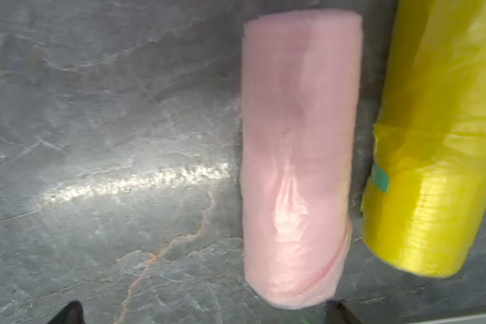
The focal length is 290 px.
If the image were flipped horizontally, which would be further left, the yellow roll at (478, 28) or the pink cylindrical plastic trash-bag roll at (300, 48)?
the yellow roll
A pointer held at the pink cylindrical plastic trash-bag roll at (300, 48) should indicate the yellow roll at (478, 28). Which way in the image does it aim horizontally, left or right?
right
